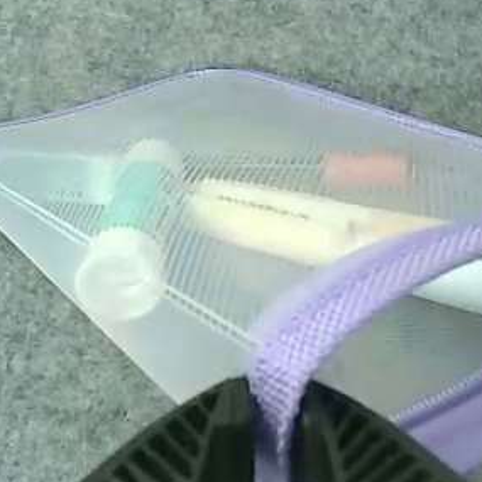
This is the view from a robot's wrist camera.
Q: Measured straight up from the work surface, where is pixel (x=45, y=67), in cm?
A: approximately 0.0 centimeters
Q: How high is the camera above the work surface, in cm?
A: approximately 30.8 centimeters
